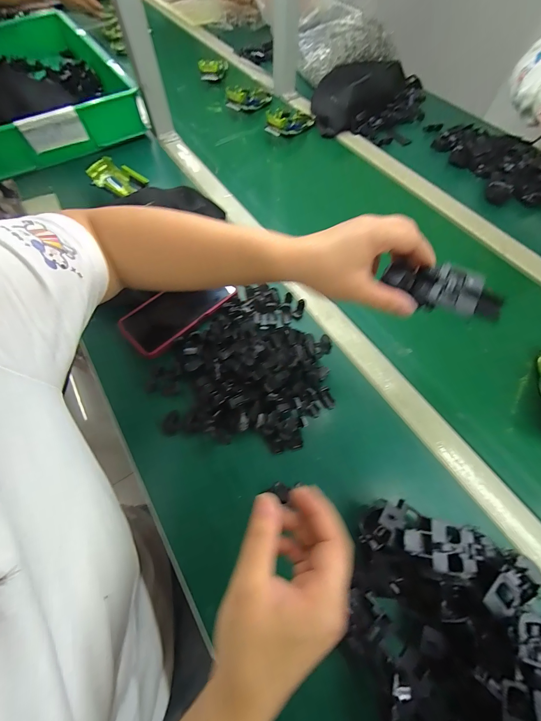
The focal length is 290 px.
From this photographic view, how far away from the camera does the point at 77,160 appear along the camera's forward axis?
23.72 inches

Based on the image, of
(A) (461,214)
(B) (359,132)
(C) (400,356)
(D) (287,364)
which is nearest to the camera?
(D) (287,364)

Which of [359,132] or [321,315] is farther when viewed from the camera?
[359,132]

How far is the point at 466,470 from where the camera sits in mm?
321

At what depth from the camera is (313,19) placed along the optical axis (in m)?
0.692

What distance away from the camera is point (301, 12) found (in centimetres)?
66.8

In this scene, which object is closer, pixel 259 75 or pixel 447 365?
pixel 447 365

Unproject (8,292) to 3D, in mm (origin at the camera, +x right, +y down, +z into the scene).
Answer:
(-184, -48, 201)

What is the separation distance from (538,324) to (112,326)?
24.45 inches

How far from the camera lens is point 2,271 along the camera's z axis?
0.200 meters

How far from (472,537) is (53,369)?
0.408 m

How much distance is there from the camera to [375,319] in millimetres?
429

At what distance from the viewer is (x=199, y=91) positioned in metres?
0.750

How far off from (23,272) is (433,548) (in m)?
0.417

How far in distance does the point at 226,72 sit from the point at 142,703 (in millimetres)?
1215

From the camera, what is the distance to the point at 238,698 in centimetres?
16.3

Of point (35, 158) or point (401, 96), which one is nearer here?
point (35, 158)

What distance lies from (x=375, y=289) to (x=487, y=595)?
275 millimetres

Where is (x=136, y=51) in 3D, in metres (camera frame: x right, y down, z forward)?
(-0.228, -0.525, 0.485)

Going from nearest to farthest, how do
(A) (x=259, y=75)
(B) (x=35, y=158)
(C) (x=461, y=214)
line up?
1. (C) (x=461, y=214)
2. (B) (x=35, y=158)
3. (A) (x=259, y=75)

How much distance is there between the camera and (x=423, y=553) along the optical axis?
0.864ft

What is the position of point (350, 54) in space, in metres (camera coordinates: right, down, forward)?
(0.188, -0.721, 0.673)

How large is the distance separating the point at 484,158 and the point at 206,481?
2.487ft
